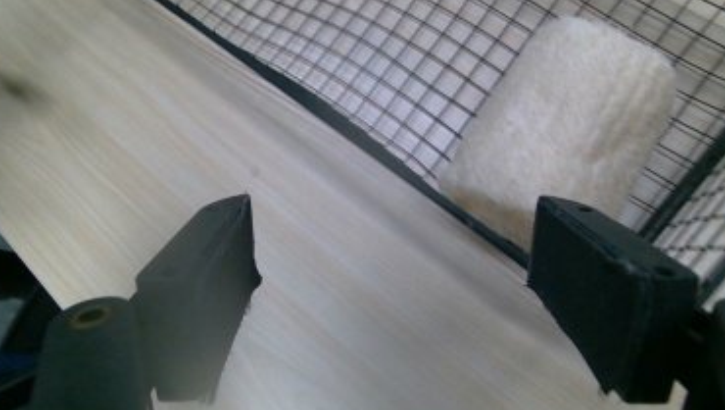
the spot at column 694, row 12 or the cream rolled towel at column 569, row 126 farther away ... the spot at column 694, row 12
est. distance the spot at column 443, row 295 to the cream rolled towel at column 569, row 126 ... 10.0cm
lens-to-spot at column 594, row 269 distance ... 7.7cm
line length the spot at column 422, row 358 to the spot at column 694, row 12 ... 20.6cm
distance from the spot at column 283, row 187 to the spot at column 287, row 212 ... 1.5cm
greater camera distance (the spot at column 633, row 163, the spot at column 283, row 187) ... the spot at column 283, row 187
range to the spot at column 422, row 358 ... 20.9cm
